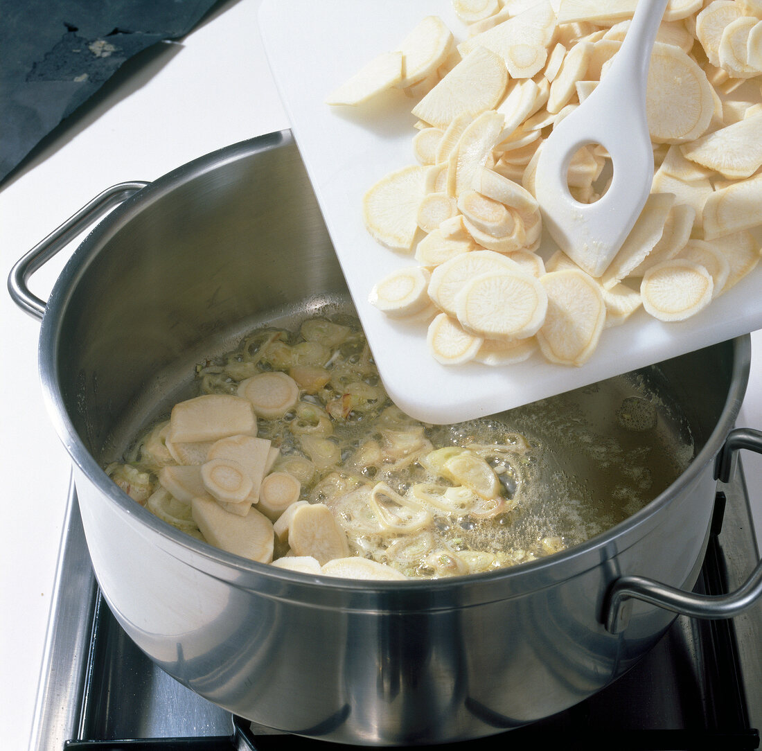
Query: Looking at this photo, what's the depth of the pot rim? Give it in inches.
Result: Roughly 15.6 in.
Query: what is distance of the pot handle at pixel [61, 242] to the camera
Give it in inches.
Result: Roughly 22.0 in.
Query: The hole in spoon width? Give it in inches.
Result: Roughly 0.7 in.
Query: I'd like the distance from the camera to the hole in spoon. Give it in inches.
Result: Roughly 19.3 in.
